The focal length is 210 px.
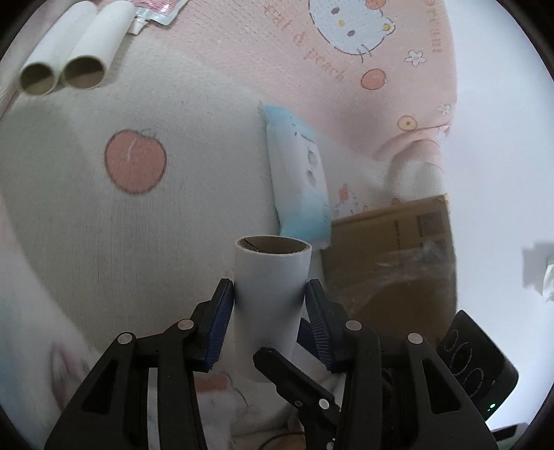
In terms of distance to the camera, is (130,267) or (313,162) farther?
(313,162)

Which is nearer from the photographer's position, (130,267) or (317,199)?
(130,267)

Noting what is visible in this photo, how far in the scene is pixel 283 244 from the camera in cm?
13.6

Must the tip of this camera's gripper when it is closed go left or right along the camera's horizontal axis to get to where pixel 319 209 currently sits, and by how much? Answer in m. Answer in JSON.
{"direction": "right", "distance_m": 0.055}

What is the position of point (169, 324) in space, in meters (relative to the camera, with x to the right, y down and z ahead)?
(-0.080, 0.072, 0.137)

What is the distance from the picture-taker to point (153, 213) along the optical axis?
14.3 cm

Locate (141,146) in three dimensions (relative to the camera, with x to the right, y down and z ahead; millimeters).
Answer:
(-107, -67, 137)

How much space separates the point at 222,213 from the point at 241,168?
0.188 ft

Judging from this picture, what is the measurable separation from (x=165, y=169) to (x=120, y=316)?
4.72 inches

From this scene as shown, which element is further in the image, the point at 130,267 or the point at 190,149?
the point at 190,149

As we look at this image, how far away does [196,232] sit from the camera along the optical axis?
0.557 feet

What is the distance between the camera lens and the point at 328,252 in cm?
29.9

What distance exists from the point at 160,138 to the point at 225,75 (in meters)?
0.14

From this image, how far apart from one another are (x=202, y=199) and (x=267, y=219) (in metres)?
0.08

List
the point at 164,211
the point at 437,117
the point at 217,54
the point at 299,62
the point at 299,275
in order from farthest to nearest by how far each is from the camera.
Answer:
the point at 437,117 → the point at 299,62 → the point at 217,54 → the point at 164,211 → the point at 299,275

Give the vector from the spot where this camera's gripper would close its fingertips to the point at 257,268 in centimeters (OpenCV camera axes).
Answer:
(-0.8, -1.6, -2.6)

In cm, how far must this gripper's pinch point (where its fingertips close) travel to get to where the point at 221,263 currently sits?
7.0

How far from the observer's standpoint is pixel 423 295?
20.4cm

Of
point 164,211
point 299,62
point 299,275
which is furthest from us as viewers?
point 299,62

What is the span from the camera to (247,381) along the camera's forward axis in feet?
0.57

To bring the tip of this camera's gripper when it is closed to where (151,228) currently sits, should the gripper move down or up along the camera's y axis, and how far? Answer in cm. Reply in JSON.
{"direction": "up", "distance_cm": 3.6}

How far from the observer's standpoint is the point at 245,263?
0.11 metres

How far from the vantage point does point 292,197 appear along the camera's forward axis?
22.8cm

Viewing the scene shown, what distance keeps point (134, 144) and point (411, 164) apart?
24.45 inches

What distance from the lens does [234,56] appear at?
0.700 feet

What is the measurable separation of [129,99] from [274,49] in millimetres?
229

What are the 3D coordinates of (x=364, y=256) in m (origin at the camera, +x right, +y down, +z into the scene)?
(0.119, 0.035, 0.262)
